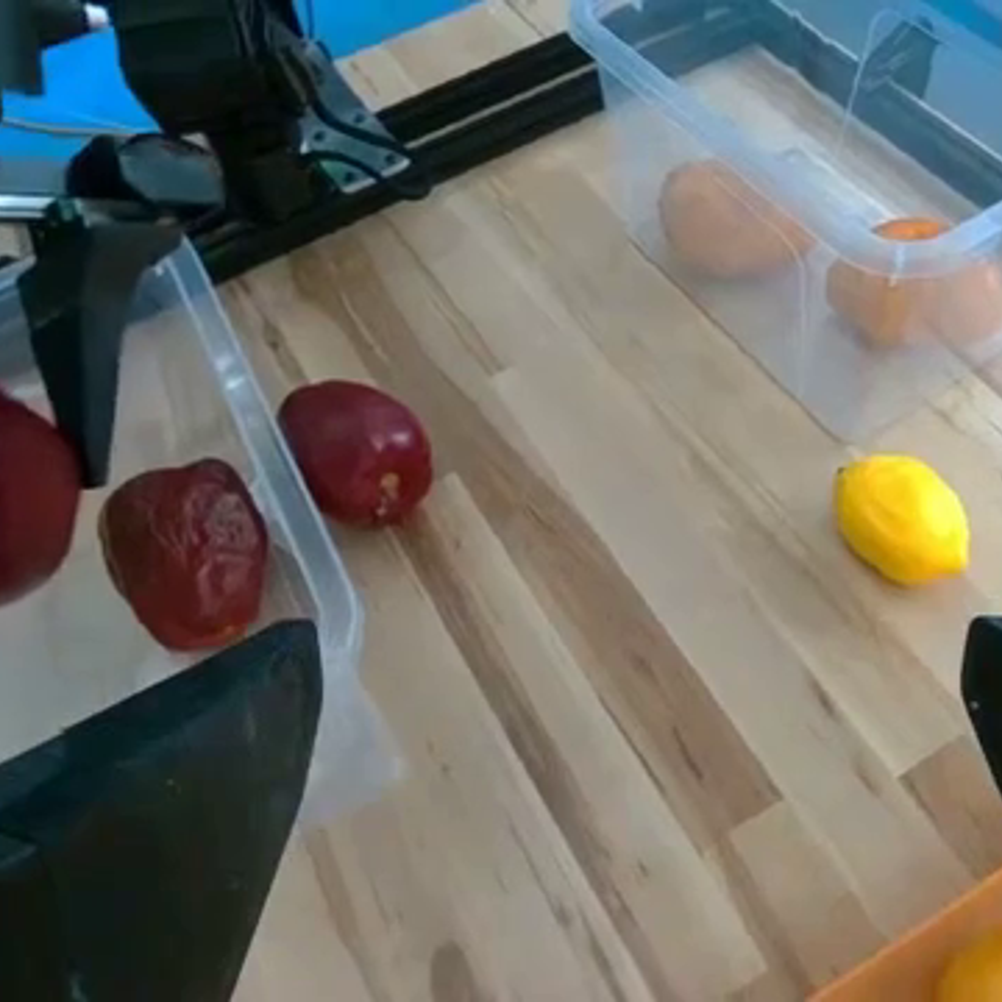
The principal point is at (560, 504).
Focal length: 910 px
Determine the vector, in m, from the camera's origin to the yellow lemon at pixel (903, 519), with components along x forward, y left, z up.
(0.404, -0.146, -0.007)

